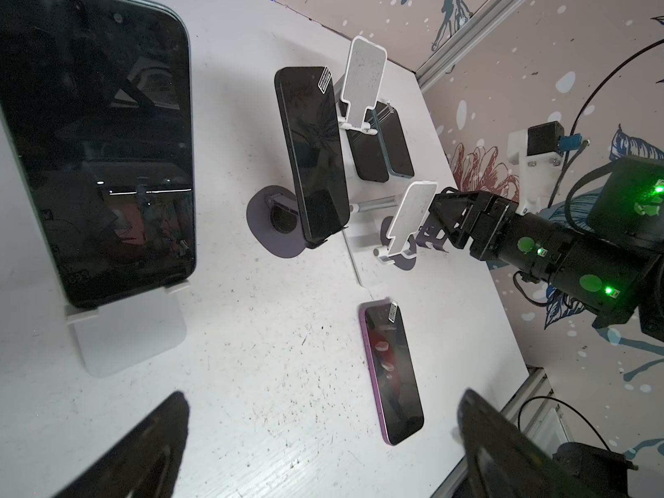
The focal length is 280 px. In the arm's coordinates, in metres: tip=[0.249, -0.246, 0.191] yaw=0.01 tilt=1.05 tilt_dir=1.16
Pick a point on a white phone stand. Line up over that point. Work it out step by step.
White phone stand: at (136, 327)
Where the gripper would land: (189, 395)
Offset right in the image ~ -0.050 m
Offset up in the image ~ 0.043 m
Image right, in the arm's axes = (cos(yaw), sin(yaw)) = (cos(0.01), sin(0.01)) = (1.000, 0.010)
Image up, in the arm's axes = (-sin(yaw), cos(yaw)) = (-0.010, 1.000)
Move = offset right * image right + offset up * image up = -0.050 * (1.000, 0.010) + 0.043 * (-0.010, 1.000) = (-0.050, 0.042) m
Goal = tip + move = (0.249, -0.246) + (-0.050, 0.042) = (0.199, -0.204) m
Length of the move = sqrt((-0.050)**2 + 0.042**2) = 0.065 m
Lined up already (within 0.02 m)? 0.065 >= 0.02, so no
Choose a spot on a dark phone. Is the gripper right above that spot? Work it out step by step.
Dark phone: at (305, 92)
Where the gripper would land: (189, 395)
Offset right in the image ~ 0.025 m
Offset up in the image ~ 0.223 m
Image right, in the arm's axes = (cos(yaw), sin(yaw)) = (cos(0.01), sin(0.01)) = (1.000, 0.010)
Image up, in the arm's axes = (-sin(yaw), cos(yaw)) = (-0.010, 1.000)
Move = offset right * image right + offset up * image up = 0.025 * (1.000, 0.010) + 0.223 * (-0.010, 1.000) = (0.023, 0.223) m
Goal = tip + move = (0.249, -0.246) + (0.023, 0.223) = (0.272, -0.023) m
Length of the move = sqrt(0.023**2 + 0.223**2) = 0.224 m
Lined up (within 0.02 m)? 0.224 >= 0.02, so no
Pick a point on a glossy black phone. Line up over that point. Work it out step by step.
Glossy black phone: at (89, 63)
Where the gripper would land: (189, 395)
Offset right in the image ~ -0.096 m
Offset up in the image ~ 0.116 m
Image right, in the arm's axes = (cos(yaw), sin(yaw)) = (cos(0.01), sin(0.01)) = (1.000, 0.010)
Image up, in the arm's axes = (-sin(yaw), cos(yaw)) = (-0.010, 1.000)
Move = offset right * image right + offset up * image up = -0.096 * (1.000, 0.010) + 0.116 * (-0.010, 1.000) = (-0.097, 0.115) m
Goal = tip + move = (0.249, -0.246) + (-0.097, 0.115) = (0.152, -0.131) m
Length of the move = sqrt((-0.097)**2 + 0.115**2) = 0.150 m
Lined up already (within 0.02 m)? 0.150 >= 0.02, so no
